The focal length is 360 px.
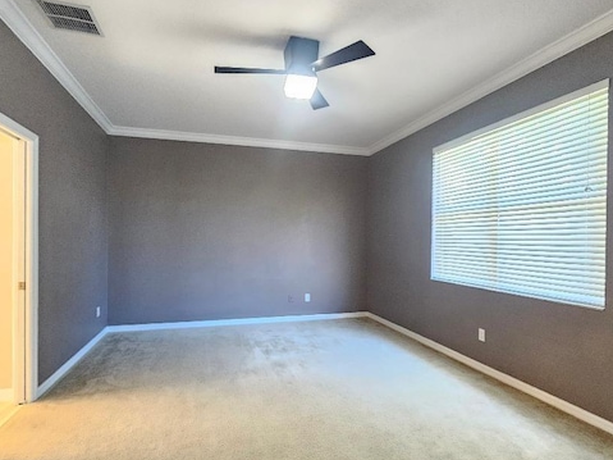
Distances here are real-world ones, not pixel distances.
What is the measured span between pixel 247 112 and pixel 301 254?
7.80 feet

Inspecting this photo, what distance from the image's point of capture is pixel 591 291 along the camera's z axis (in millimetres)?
2662

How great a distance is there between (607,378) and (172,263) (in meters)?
4.87

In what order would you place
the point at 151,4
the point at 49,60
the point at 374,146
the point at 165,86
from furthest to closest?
the point at 374,146
the point at 165,86
the point at 49,60
the point at 151,4

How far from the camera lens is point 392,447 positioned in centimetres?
223

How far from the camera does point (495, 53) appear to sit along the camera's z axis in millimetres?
3024

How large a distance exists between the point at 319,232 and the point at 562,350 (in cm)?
366

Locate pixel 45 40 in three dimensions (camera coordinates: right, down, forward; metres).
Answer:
(-1.99, -1.44, 2.77)

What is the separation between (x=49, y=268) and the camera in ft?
10.1

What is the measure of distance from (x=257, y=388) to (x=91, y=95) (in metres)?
3.46

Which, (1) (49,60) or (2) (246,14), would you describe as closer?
(2) (246,14)

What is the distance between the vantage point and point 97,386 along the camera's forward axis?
3.10 m

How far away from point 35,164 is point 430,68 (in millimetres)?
3382

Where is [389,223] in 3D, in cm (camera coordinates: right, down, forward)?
(123, -9, 545)

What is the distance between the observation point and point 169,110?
435 centimetres

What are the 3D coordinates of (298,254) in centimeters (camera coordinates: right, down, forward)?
(-13, 40, 580)

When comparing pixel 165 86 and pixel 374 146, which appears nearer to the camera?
pixel 165 86

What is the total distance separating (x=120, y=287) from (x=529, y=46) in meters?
5.30

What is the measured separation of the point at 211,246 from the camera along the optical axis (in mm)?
5402

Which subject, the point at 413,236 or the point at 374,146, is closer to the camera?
the point at 413,236

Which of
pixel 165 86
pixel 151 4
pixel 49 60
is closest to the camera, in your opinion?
pixel 151 4

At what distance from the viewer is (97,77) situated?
3.44 metres

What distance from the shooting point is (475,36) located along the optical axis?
2.78 meters
